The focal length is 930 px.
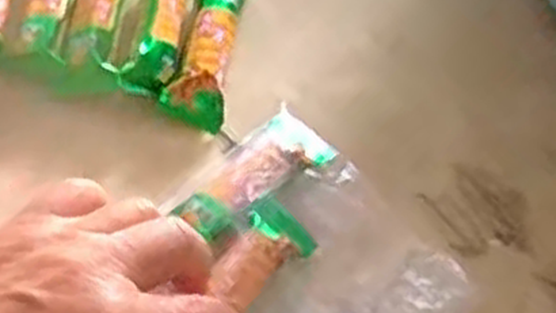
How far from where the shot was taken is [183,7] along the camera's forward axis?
1.508ft

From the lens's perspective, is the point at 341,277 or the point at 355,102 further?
the point at 355,102

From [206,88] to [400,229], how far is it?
110 millimetres

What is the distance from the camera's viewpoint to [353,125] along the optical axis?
46.0 cm

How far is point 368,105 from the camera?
467 mm

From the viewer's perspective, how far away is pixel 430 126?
1.523 ft

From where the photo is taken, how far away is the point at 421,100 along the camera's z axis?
47.2 cm

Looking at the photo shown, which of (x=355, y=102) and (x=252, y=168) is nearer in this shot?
(x=252, y=168)

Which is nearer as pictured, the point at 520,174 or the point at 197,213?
the point at 197,213

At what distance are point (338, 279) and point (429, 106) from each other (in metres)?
0.105

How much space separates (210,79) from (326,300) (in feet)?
0.379

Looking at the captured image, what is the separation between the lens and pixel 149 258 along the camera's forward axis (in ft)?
1.139

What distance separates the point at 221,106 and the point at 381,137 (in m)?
0.078

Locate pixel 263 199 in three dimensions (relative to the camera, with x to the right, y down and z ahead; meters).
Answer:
(-0.007, 0.019, 0.416)

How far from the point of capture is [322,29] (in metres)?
0.487

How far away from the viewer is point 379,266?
42.6 cm

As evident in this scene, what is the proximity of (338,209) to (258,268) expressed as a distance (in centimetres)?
5.6

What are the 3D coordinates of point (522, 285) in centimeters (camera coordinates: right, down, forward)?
(10.7, 5.7, 43.3)

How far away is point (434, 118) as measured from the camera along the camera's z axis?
467 mm

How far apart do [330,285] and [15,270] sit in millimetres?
147

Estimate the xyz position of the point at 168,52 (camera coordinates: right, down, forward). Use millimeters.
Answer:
(-52, -50, 446)
